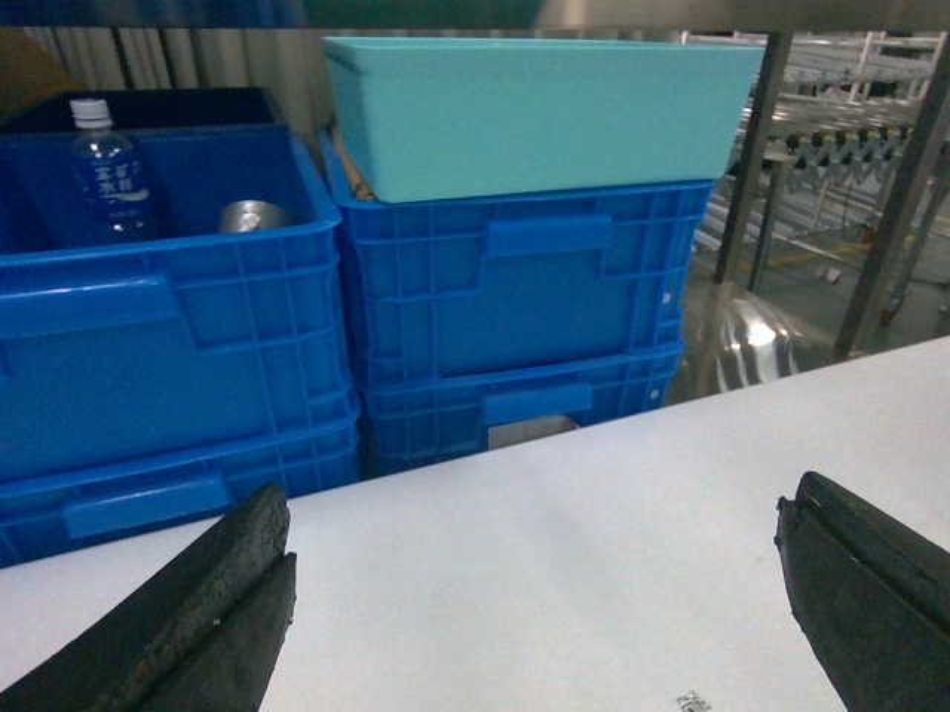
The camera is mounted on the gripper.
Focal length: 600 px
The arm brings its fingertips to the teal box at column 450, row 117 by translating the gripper 1.3 inches to the left, 0.5 inches up and 14.4 inches forward.
